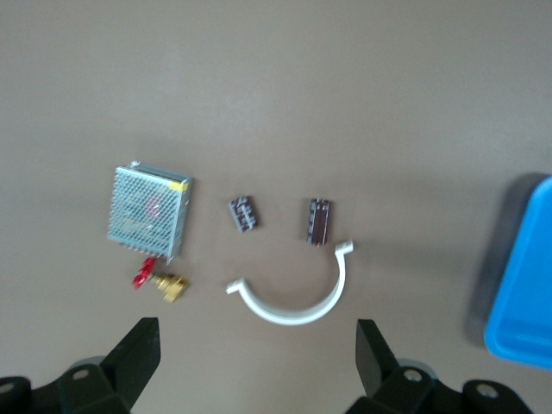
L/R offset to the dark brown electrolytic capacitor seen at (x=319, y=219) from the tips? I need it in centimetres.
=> 6.6 centimetres right
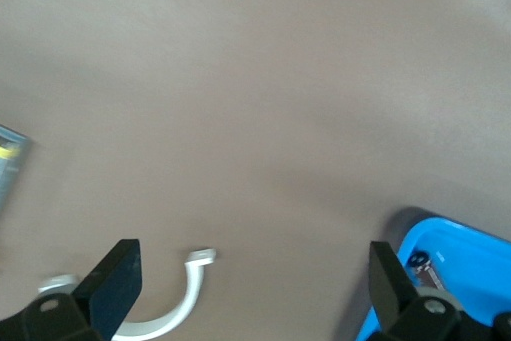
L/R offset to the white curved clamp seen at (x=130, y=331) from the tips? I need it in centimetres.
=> 17.2 centimetres left
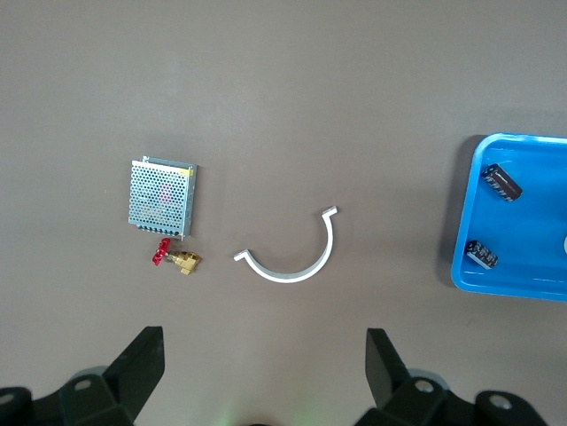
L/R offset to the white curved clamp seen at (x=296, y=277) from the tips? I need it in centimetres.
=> 2.7 centimetres right
